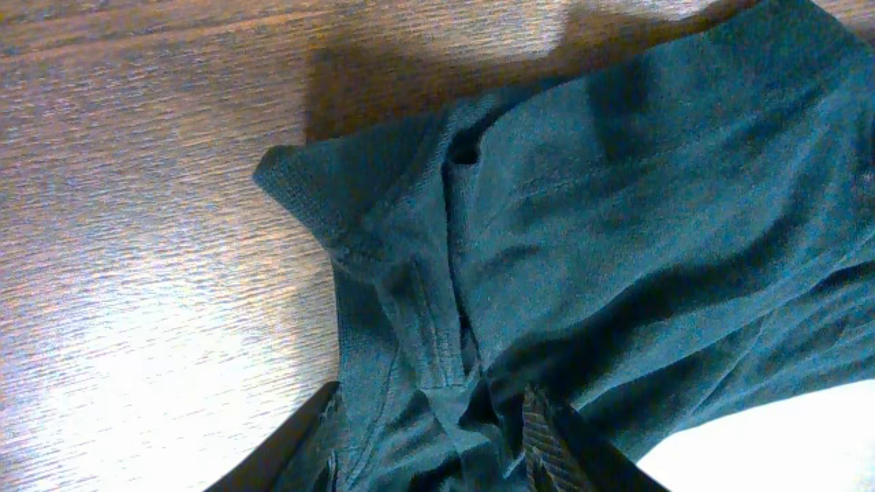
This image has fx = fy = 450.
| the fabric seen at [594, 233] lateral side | Right |
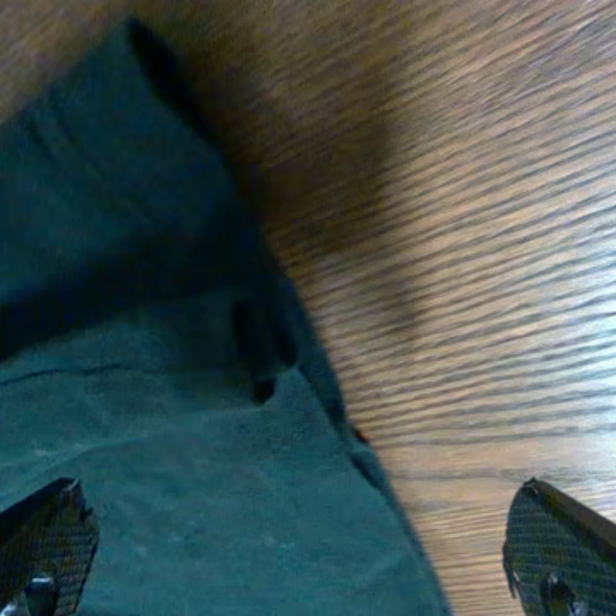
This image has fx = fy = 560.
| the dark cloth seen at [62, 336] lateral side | Left |
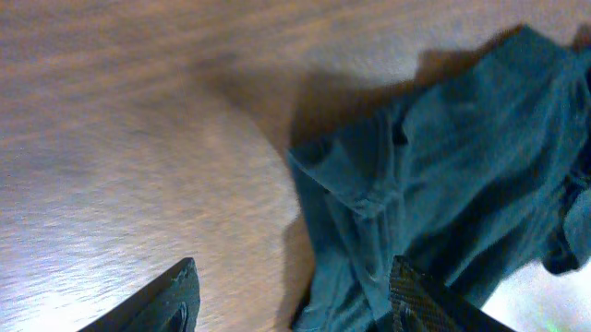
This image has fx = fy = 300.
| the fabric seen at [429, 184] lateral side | Right |
